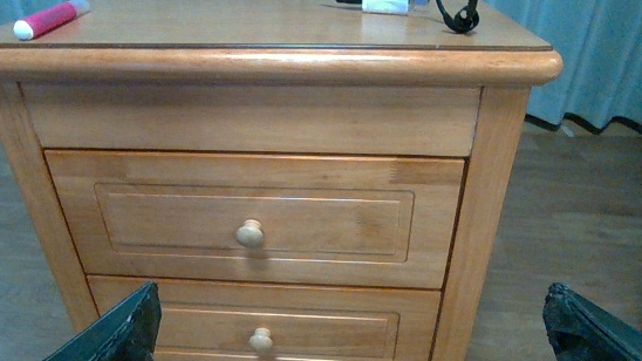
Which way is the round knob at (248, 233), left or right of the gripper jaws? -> left
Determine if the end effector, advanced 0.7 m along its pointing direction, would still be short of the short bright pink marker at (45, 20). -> No.
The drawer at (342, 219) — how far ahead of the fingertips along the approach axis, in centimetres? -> 28.2
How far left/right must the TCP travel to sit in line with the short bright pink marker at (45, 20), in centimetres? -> 23.2 left
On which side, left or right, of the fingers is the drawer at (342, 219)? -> right
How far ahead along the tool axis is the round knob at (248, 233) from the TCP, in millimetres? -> 270
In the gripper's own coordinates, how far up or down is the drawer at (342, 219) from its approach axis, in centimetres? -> 16.9 down
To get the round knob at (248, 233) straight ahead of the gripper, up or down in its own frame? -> down
